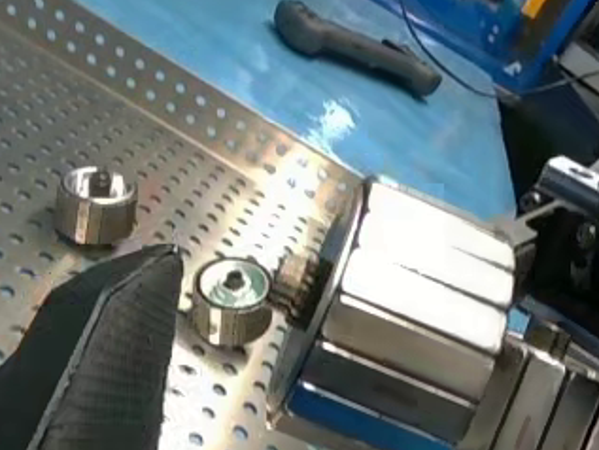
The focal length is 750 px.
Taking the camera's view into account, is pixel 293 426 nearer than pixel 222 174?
Yes

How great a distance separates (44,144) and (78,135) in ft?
0.10

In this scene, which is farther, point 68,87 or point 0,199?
point 68,87

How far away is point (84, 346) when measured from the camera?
76 millimetres

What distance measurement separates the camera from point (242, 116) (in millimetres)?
489

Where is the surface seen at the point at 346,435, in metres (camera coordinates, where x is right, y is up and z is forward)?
(0.007, -0.031, 0.113)

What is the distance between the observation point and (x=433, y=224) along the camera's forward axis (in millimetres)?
119

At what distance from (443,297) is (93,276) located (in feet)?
0.16

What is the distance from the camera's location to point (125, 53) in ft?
1.60

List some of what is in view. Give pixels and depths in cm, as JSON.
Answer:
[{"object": "roller", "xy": [409, 324], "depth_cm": 10.5}]

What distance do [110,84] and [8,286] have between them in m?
0.22

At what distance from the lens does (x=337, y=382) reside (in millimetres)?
108

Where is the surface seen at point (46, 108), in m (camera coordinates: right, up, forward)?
(-0.146, 0.067, 0.428)

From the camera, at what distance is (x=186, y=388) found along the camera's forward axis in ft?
0.99

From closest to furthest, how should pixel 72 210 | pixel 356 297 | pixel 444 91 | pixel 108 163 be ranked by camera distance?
pixel 356 297 → pixel 72 210 → pixel 108 163 → pixel 444 91

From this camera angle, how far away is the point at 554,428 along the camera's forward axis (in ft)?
0.41

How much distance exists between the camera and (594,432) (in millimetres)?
123
